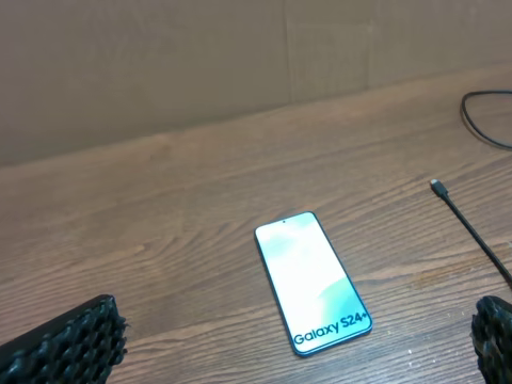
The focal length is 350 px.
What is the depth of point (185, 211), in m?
0.453
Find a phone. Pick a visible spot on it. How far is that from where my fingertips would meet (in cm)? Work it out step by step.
Where the fingertips would meet: at (284, 315), depth ≈ 9.5 cm
Phone: at (325, 316), depth ≈ 32.0 cm
Forward = object depth - fingertip depth = 32.0 - 9.5 = 22.5 cm
Right of the fingertips ≈ 3.6 cm
Down from the fingertips ≈ 8.1 cm
Total distance = √(forward² + right² + down²) = √(22.5² + 3.6² + 8.1²) = 24.2 cm
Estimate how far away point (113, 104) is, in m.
0.567
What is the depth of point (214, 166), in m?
0.519
